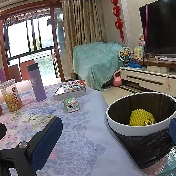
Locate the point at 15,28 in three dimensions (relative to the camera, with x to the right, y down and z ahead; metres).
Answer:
(-2.059, -1.520, 2.825)

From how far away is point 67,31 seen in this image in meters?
2.370

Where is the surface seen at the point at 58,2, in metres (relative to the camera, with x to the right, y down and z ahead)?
(-0.723, -1.804, 2.280)

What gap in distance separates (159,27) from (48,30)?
2.908 meters

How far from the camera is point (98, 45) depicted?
2248 millimetres

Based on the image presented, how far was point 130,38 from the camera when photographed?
1886 millimetres

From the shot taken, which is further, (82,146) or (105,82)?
(105,82)

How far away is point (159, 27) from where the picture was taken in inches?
46.61

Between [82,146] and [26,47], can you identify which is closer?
[82,146]

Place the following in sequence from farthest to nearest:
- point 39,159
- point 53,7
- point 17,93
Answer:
point 53,7 > point 17,93 > point 39,159

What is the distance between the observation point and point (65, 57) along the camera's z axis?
2.659 metres

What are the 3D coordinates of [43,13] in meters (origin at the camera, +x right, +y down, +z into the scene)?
(-1.198, -1.786, 2.688)

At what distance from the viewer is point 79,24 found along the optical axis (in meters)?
2.399

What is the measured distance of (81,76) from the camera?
7.299 feet

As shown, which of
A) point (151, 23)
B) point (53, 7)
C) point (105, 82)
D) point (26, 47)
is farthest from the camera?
point (26, 47)

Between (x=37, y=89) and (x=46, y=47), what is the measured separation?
3.132 m

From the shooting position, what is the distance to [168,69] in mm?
1156

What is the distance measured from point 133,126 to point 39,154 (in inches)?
8.36

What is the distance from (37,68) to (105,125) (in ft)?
1.375

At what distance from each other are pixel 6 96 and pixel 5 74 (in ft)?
7.184

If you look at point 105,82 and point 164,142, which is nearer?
point 164,142

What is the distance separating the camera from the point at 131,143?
0.245 meters

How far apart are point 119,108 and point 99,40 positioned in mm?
2545
